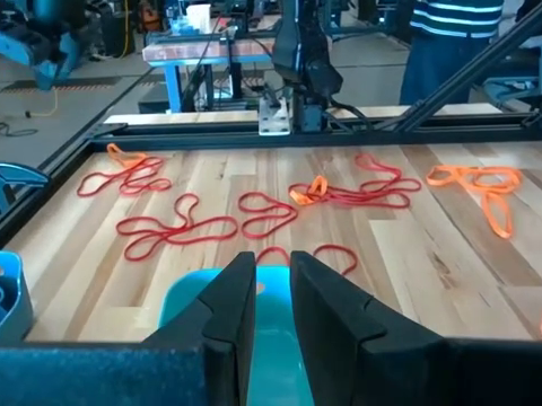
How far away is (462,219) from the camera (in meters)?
0.417

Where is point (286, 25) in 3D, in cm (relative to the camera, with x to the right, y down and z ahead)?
(2.0, -24.6, 50.9)

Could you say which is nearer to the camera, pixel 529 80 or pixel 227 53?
pixel 227 53

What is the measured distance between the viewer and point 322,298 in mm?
77

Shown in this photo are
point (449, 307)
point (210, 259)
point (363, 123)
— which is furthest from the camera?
point (363, 123)

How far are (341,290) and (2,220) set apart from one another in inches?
17.96

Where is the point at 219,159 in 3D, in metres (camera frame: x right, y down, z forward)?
(-0.080, -0.066, 0.557)

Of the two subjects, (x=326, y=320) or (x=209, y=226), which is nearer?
(x=326, y=320)

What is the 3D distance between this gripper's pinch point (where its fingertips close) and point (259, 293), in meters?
0.172

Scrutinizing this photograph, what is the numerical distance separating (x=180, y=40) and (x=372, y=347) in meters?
1.713

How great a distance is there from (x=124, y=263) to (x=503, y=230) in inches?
15.45

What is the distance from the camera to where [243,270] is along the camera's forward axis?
0.090 meters

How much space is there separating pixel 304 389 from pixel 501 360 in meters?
0.242

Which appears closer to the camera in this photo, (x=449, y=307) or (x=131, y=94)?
(x=449, y=307)

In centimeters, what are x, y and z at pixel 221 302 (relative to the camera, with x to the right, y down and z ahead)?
(-1.0, 2.0, 7.1)

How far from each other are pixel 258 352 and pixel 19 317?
0.619 feet

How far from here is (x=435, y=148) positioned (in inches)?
22.58

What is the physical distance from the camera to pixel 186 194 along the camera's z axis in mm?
470

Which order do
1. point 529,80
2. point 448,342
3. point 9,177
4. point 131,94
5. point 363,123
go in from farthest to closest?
point 131,94, point 529,80, point 363,123, point 9,177, point 448,342

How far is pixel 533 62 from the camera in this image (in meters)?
2.305

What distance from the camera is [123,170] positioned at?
528 millimetres

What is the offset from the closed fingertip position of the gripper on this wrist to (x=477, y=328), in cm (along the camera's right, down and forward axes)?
(15.8, 7.8, 18.5)

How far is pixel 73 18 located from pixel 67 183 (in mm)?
225

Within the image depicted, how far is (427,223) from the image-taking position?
41.2 centimetres

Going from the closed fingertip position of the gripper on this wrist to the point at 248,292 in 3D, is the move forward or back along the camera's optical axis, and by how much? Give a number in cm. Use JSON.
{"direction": "back", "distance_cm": 3.3}

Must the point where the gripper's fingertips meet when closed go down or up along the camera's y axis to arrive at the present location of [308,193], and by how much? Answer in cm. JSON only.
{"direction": "up", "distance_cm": 3.2}

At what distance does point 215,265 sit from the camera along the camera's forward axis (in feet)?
1.173
